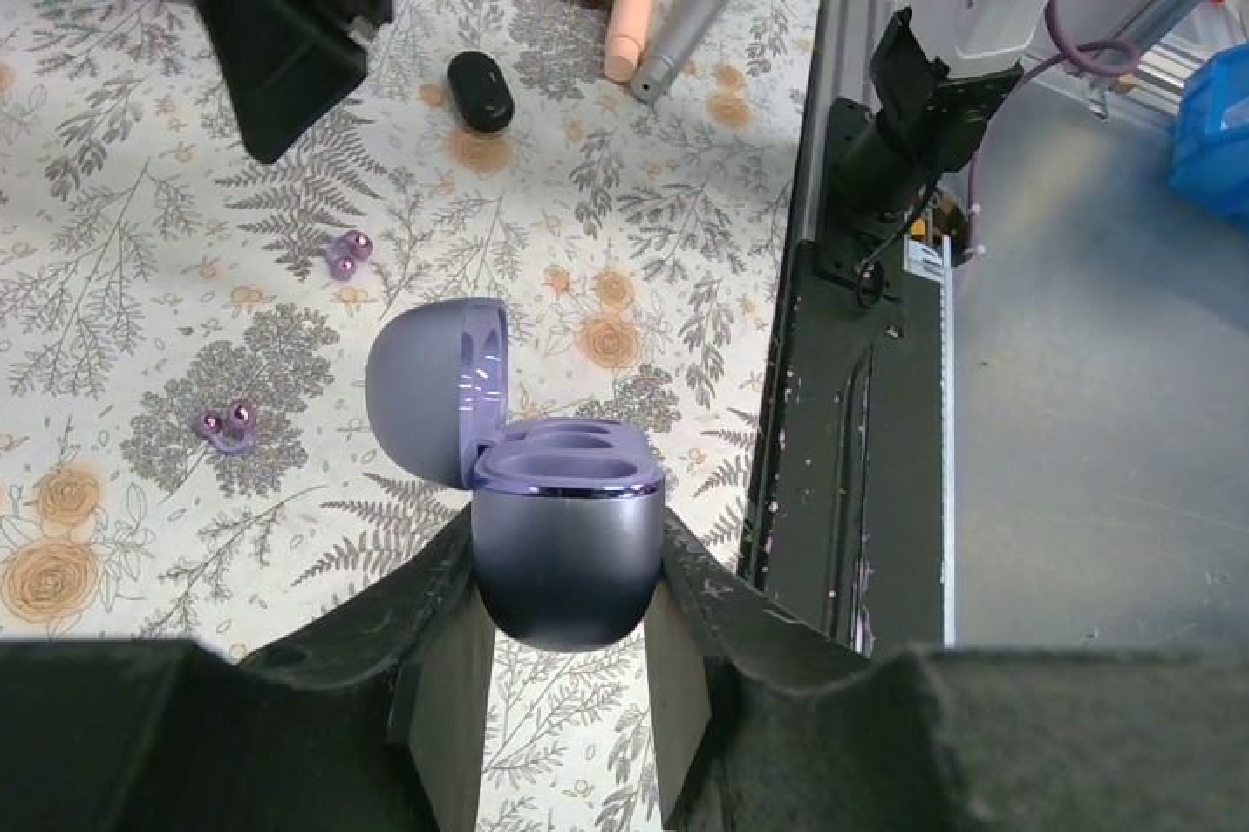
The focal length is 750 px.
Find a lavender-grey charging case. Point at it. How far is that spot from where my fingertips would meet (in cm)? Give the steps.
Where the fingertips would meet: at (569, 521), depth ≈ 14.9 cm
Lavender-grey charging case: at (564, 478), depth ≈ 9.8 cm
Forward = object depth - fingertip depth = 9.8 - 14.9 = -5.1 cm
Right of the fingertips ≈ 0.0 cm
Down from the fingertips ≈ -1.2 cm
Total distance = √(forward² + right² + down²) = √((-5.1)² + 0.0² + (-1.2)²) = 5.2 cm
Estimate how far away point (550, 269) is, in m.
0.498
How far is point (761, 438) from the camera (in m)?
0.500
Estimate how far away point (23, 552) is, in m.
0.351
